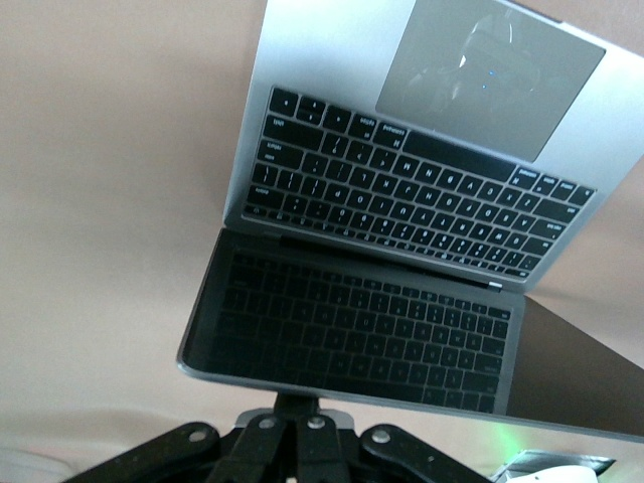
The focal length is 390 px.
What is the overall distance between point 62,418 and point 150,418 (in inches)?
3.86

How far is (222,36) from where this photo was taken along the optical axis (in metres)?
0.240

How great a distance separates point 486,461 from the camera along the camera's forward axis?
0.605 metres

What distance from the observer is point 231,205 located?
0.993 feet

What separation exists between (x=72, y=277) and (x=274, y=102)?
0.773ft

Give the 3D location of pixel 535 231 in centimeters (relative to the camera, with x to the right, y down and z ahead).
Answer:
(18.6, -1.2, 34.2)

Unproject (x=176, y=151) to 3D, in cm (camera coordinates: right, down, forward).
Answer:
(-10.7, -6.8, 28.0)

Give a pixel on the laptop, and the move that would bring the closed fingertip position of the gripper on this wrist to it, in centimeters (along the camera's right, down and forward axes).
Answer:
(352, 322), offset (2.8, -1.4, 8.4)

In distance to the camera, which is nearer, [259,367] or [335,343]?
[259,367]

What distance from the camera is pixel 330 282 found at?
29.1 cm

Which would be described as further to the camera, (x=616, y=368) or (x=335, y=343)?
(x=616, y=368)

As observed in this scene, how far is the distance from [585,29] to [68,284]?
0.442m

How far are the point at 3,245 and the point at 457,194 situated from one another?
36.9 centimetres

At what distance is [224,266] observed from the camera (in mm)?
266

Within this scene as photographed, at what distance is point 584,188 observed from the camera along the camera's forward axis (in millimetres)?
320

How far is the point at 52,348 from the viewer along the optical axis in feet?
1.264

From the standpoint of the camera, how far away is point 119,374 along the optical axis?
416 millimetres

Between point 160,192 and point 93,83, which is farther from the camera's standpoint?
point 160,192
